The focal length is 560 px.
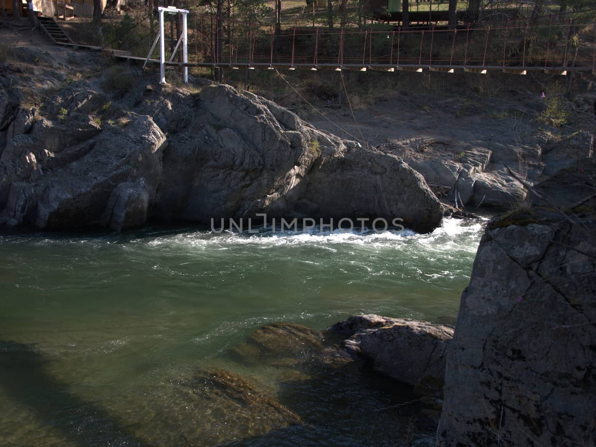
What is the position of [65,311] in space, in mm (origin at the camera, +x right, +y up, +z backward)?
(-4060, -1540, -9864)

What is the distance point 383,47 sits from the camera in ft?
94.7

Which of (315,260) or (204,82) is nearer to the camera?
(315,260)

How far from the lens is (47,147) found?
1518 centimetres

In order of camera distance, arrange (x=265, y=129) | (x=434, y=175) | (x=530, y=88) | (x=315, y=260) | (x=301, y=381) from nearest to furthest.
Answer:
(x=301, y=381) → (x=315, y=260) → (x=265, y=129) → (x=434, y=175) → (x=530, y=88)

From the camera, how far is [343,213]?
16.8 metres

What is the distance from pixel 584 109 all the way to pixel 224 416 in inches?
211

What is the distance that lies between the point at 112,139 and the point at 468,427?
12.7 metres

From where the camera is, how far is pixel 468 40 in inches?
1130

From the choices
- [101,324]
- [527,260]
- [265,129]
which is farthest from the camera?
[265,129]

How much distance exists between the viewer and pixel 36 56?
1836 cm

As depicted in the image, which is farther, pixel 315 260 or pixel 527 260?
pixel 315 260

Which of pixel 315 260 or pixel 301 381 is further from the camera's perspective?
pixel 315 260

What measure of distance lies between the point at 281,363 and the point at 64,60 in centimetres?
1507

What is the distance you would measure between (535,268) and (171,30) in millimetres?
22247

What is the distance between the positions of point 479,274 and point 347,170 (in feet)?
38.1

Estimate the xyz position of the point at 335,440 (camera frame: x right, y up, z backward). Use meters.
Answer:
(0.45, -2.54, -6.56)

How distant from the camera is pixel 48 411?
694 cm

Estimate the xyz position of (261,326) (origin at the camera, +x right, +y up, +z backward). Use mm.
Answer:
(-614, -1741, -9510)

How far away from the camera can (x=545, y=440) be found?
4891 millimetres

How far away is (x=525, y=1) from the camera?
29208mm

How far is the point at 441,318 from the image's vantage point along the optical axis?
9934 mm

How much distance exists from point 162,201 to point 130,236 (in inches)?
68.3
